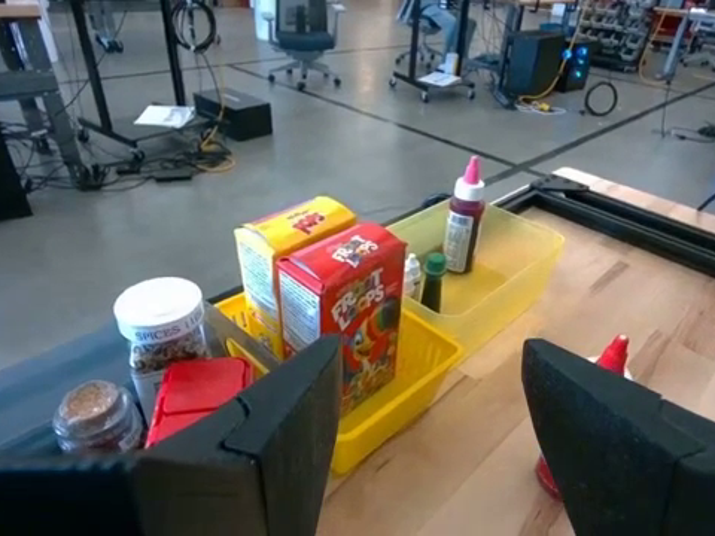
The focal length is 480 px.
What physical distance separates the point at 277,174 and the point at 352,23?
4105mm

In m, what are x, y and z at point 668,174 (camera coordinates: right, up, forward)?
(1.998, 0.600, 2.960)

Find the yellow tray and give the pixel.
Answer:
(505, 276)

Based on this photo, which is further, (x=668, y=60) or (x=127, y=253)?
(x=668, y=60)

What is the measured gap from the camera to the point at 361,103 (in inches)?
158.06

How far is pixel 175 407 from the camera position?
238 mm

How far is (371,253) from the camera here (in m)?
0.288

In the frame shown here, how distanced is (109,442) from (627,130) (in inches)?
168.66

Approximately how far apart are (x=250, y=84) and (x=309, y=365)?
4786 mm

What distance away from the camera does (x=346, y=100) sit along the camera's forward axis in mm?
4084

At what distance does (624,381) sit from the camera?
78 mm

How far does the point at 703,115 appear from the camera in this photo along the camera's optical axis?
4137 millimetres

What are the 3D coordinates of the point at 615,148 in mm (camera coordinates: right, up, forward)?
(1870, 868, 3362)

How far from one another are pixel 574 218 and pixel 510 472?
0.398 meters

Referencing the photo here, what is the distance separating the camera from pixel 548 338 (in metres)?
0.415

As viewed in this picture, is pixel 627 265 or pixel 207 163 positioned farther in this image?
pixel 207 163

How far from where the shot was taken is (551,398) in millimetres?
89

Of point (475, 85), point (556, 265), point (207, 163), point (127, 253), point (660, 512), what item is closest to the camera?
point (660, 512)
